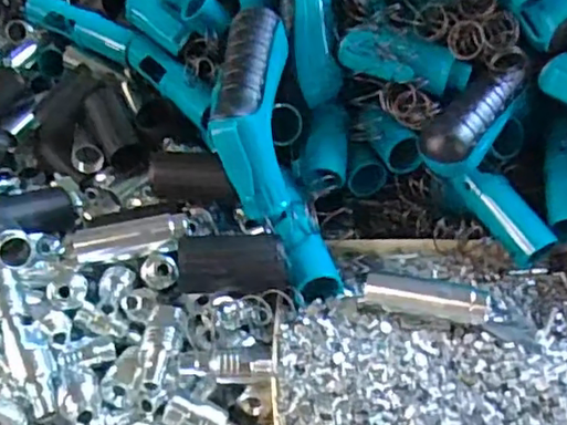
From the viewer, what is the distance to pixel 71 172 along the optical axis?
57.2 centimetres

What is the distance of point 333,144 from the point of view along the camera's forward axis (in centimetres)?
47.9

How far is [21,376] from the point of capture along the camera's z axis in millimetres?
368

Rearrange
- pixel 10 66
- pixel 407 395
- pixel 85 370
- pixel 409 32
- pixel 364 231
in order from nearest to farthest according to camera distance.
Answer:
pixel 407 395
pixel 85 370
pixel 409 32
pixel 364 231
pixel 10 66

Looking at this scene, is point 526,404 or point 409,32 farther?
point 409,32

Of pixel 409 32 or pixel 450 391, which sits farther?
pixel 409 32

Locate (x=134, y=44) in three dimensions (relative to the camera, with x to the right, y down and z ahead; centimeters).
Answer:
(-12.6, -14.2, 58.8)

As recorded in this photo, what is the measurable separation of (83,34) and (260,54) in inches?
9.72

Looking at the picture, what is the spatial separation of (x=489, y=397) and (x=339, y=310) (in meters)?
0.100

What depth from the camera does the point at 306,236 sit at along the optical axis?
1.439ft

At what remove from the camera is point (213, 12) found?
53.9cm

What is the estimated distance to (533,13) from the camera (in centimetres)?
44.7

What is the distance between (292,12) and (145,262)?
207 mm

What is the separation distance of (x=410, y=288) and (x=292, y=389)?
0.302 ft

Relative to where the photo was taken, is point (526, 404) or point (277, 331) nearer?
point (526, 404)

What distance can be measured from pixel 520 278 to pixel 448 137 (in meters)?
0.112

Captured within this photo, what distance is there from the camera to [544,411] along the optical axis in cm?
35.2

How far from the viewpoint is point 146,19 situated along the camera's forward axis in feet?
1.937

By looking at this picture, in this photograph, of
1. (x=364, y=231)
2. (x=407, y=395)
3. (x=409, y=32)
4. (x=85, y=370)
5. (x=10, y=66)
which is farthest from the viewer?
(x=10, y=66)

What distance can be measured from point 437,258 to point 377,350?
0.369 ft

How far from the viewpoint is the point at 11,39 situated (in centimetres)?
66.6

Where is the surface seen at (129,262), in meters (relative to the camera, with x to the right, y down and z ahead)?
(-0.099, 0.032, 0.443)

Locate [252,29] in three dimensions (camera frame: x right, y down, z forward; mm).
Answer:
(-21, -122, 463)
